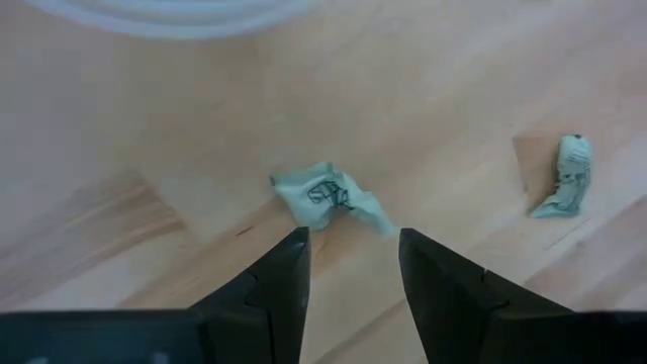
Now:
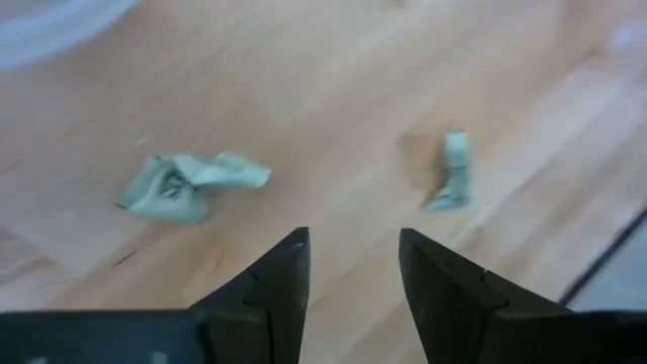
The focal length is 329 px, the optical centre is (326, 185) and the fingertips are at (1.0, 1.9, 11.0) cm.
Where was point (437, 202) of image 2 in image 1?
[543, 210]
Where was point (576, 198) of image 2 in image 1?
out of view
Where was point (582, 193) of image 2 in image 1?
out of view
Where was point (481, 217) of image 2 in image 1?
[588, 230]
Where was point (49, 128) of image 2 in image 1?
[204, 101]
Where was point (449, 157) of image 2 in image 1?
[561, 163]
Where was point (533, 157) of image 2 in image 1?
out of view
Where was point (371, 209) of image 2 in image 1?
[475, 211]
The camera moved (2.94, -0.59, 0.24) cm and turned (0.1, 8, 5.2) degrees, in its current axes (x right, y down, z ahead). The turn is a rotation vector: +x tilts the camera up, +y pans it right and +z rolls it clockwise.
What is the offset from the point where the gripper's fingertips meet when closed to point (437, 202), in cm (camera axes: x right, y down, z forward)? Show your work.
Same point in image 1: (543, 210)
Lens distortion: small
Without the rotation = (543, 210) rotated by (-0.1, -8, -5.2) degrees = (484, 192)
Shift in x = 484 - 437 = 47 px
Pixels from centre = 484 - 326 = 158 px
Depth = (focal length * move right - pixels from centre * move ahead) / shift = (329 * 2.94 - 158 * 0.24) / 47 = (967.26 - 37.92) / 47 = 929.34 / 47 = 19.8 cm
Right of the camera = (x - centre x) * depth / focal length = (437 - 326) * 19.8 / 329 = 6.7 cm
Down from the camera = (y - centre y) * depth / focal length = (202 - 185) * 19.8 / 329 = 1.0 cm
From the fingertips = (right, down, depth) - fingertips = (6.7, 1.0, 19.8) - (1.0, 1.9, 11.0) = (5.7, -0.9, 8.8) cm
Between the fingers? no
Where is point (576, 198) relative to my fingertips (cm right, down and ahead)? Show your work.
Same point in image 1: out of view, so can't triangulate
Depth ≈ 25.4 cm
Right of the camera ≈ 19.6 cm
Down from the camera ≈ 1.1 cm
From the fingertips = (right, down, depth) - fingertips = (19.6, 1.1, 25.4) - (1.0, 1.9, 11.0) = (18.6, -0.8, 14.4) cm
Between the fingers? no
